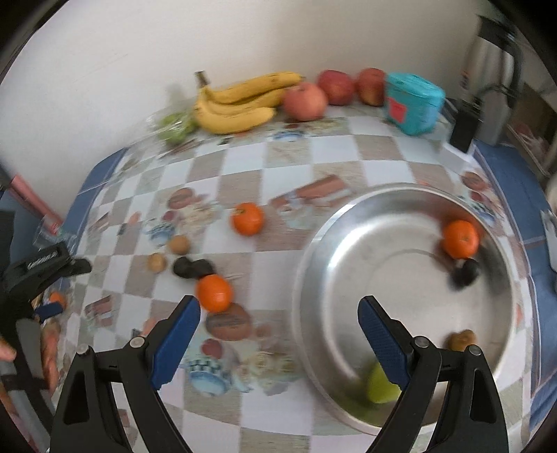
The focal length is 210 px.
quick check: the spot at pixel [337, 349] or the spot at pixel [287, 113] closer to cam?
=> The spot at pixel [337, 349]
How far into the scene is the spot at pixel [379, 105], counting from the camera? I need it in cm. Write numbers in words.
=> Thirty-one centimetres
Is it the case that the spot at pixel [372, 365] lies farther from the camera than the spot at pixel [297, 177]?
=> No
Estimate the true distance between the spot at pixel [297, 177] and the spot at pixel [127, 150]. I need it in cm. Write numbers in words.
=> Fifty-five centimetres
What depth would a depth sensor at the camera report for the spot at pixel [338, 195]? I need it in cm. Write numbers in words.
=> Twenty-four centimetres
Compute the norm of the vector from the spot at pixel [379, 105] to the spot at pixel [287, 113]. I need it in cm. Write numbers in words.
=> Eighteen centimetres
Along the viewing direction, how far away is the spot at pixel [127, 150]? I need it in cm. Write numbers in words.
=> Forty-eight centimetres
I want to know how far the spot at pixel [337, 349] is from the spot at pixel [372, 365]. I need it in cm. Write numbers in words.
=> Four centimetres
